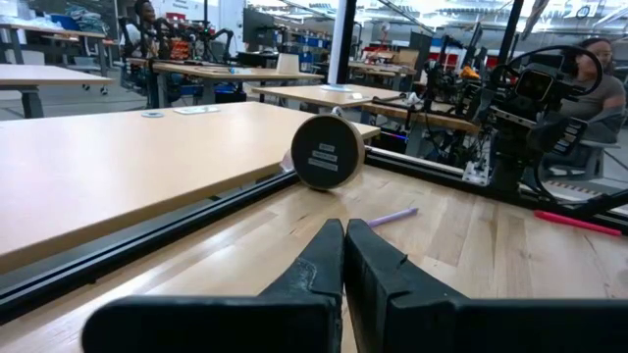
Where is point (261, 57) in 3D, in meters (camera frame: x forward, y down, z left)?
(4.335, -1.660, 0.749)

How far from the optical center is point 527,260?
0.444 metres

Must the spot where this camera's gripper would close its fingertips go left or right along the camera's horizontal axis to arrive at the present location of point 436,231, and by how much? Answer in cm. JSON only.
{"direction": "right", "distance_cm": 17.9}

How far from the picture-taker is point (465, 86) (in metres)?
0.578

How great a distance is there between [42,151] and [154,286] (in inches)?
24.10

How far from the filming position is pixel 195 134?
3.150 ft

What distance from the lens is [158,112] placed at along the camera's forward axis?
1201mm

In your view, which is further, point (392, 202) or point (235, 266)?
point (392, 202)

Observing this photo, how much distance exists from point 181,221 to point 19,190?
13.05 inches

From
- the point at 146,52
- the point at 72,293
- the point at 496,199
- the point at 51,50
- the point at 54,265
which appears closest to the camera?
the point at 72,293

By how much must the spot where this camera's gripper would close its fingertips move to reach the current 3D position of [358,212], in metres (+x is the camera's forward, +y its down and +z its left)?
(0.426, 0.038, -0.061)

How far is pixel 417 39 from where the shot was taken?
4.865 meters

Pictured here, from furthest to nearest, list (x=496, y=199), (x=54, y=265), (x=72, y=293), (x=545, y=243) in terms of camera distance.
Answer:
(x=496, y=199)
(x=545, y=243)
(x=54, y=265)
(x=72, y=293)

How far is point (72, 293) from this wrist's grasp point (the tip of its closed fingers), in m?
0.328

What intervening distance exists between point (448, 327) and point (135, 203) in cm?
58.3

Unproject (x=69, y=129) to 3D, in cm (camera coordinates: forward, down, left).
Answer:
(87.3, -13.5, 68.7)

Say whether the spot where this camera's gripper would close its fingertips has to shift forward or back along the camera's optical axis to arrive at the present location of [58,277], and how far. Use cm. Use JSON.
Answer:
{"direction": "forward", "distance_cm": 19.5}

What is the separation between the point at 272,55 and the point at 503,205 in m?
4.236

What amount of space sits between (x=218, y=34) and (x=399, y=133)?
9.334 ft

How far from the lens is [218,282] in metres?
0.341

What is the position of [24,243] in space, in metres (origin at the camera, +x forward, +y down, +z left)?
(0.401, 0.083, 0.373)

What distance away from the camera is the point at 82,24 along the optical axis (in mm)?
4409

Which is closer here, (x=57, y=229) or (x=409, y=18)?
(x=57, y=229)

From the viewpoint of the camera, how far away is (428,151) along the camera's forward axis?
8.128 feet

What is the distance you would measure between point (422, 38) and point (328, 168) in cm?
502.5

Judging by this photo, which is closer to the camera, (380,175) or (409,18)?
(380,175)

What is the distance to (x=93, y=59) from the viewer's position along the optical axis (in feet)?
14.903
